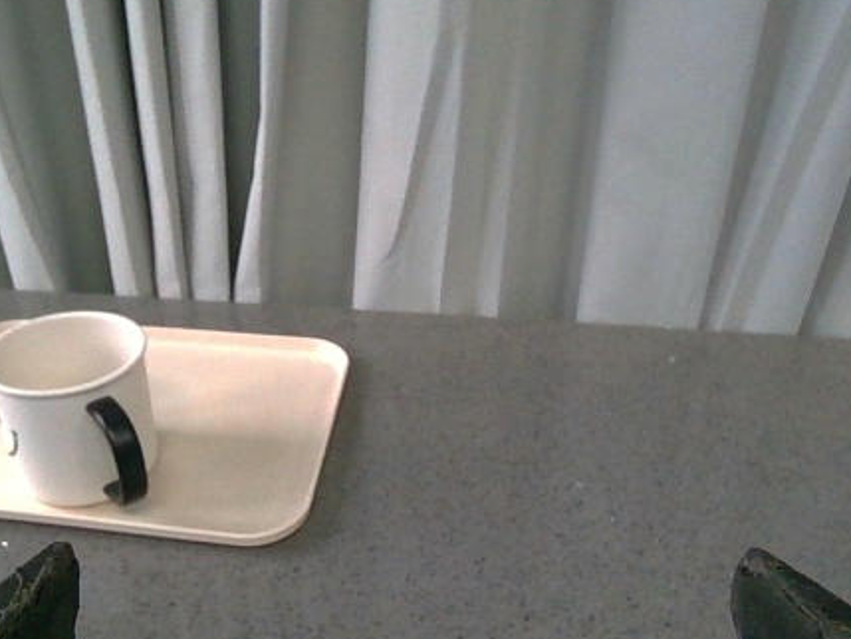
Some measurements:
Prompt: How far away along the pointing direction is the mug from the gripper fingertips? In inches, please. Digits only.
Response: 11.5

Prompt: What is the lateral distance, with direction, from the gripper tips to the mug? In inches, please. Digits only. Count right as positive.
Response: -6.3

